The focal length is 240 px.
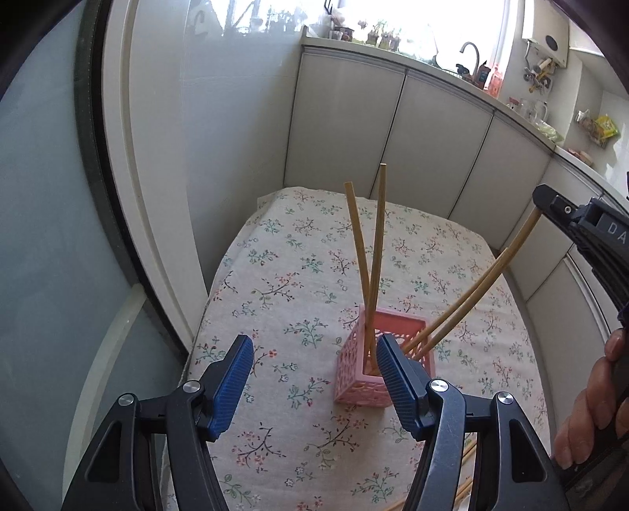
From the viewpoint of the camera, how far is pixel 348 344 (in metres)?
0.253

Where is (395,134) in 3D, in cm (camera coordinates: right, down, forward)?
(32.1, -57.1, 81.6)

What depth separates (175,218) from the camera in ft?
0.606

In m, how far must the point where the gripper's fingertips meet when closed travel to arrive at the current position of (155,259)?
0.143

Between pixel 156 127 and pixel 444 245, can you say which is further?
pixel 444 245

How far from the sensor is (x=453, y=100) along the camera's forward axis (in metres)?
0.647

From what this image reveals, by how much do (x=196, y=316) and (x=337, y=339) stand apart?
0.184m

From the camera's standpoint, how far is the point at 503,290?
45.0 cm

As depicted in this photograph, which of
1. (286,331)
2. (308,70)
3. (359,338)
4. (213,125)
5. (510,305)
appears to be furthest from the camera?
(308,70)

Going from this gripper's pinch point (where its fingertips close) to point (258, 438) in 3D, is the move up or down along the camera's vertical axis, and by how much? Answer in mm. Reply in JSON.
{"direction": "down", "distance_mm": 138}

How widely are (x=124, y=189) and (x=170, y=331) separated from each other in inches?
6.19

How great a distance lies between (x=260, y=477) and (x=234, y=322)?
0.632ft

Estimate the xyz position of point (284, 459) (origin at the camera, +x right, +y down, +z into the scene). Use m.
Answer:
(-0.033, 0.192, 0.200)

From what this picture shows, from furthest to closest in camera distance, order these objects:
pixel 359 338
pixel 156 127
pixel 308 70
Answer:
pixel 308 70, pixel 359 338, pixel 156 127

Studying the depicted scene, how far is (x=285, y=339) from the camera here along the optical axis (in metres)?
0.300

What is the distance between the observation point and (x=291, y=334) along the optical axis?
306 millimetres

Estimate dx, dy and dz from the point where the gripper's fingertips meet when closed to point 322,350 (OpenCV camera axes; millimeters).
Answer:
(9, 59, 169)

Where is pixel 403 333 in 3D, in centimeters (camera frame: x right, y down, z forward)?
(9.5, 6.2, 24.6)

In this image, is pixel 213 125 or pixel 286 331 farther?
pixel 213 125

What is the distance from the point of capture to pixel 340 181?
1017 millimetres

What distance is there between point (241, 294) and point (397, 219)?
403 millimetres

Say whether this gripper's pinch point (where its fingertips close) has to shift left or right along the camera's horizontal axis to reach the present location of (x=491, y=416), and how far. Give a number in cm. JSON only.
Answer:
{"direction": "right", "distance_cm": 6.0}

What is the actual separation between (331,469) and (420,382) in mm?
210

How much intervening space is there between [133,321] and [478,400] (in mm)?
227

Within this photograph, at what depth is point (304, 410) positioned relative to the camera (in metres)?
0.243

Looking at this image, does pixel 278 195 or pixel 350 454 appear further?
pixel 278 195

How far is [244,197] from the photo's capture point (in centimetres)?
67.0
